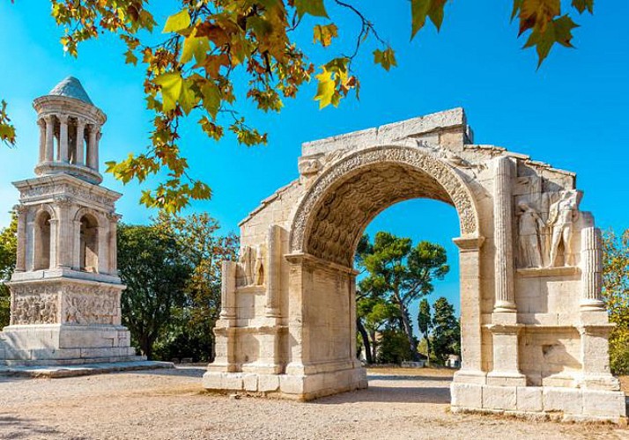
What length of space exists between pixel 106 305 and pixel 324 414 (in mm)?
13654

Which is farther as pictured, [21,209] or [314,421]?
[21,209]

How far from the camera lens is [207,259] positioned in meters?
26.0

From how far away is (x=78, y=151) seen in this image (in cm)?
2091

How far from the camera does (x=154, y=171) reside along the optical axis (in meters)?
5.58

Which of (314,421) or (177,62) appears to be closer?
(177,62)

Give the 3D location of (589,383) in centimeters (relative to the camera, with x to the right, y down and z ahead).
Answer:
(429, 254, 812)

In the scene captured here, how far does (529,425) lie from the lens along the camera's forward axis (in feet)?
26.2

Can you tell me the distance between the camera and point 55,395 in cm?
1188

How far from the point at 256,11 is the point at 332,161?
799 centimetres

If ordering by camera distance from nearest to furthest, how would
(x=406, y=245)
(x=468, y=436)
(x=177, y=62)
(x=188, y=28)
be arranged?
(x=188, y=28) → (x=177, y=62) → (x=468, y=436) → (x=406, y=245)

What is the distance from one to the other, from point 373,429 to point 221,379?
14.6 ft

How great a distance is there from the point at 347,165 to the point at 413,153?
57.1 inches

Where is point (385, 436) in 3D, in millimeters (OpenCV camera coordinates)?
(1002, 3056, 7375)

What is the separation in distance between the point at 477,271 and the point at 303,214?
3.86m

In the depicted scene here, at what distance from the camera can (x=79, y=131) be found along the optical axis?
2108 cm

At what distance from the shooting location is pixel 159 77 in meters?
2.61

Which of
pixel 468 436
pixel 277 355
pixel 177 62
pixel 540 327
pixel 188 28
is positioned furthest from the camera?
pixel 277 355

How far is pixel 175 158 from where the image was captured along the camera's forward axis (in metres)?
5.66

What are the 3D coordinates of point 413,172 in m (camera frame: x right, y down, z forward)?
(2.03, -0.97, 10.71)

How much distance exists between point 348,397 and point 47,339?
1182cm

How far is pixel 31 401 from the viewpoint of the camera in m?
11.0

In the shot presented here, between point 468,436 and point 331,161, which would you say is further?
point 331,161
